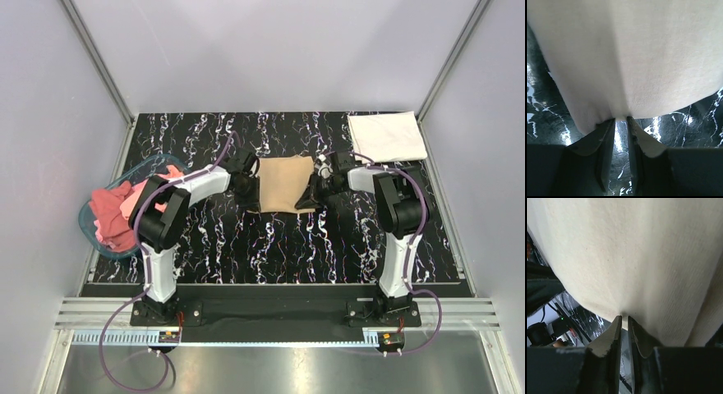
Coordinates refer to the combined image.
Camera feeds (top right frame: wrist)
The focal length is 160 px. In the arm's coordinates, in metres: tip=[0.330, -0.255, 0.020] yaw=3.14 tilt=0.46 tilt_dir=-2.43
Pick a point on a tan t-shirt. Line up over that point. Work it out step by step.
Tan t-shirt: pixel (645, 57)
Going straight down, the gripper lands at: (616, 115)
Gap right in the image ≈ 0.025 m
Gap up in the image ≈ 0.055 m
Image right, in the arm's axes = (cos(yaw), sin(yaw)) = (cos(3.14), sin(3.14)) = (-1.000, 0.002)
Image up, in the arm's axes = (-sin(yaw), cos(yaw)) = (-0.002, -1.000)
Move = gap right × image right + gap up × image up = 0.025 × (-1.000, 0.002) + 0.055 × (-0.002, -1.000) = (-0.025, -0.055) m
Goal = tip + move = (0.330, -0.255) + (-0.025, -0.055) = (0.305, -0.310) m
Distance to move = √((-0.025)² + (-0.055)²) = 0.060 m
Lined up before the move (within 0.02 m)? 0.060 ≥ 0.02, so no
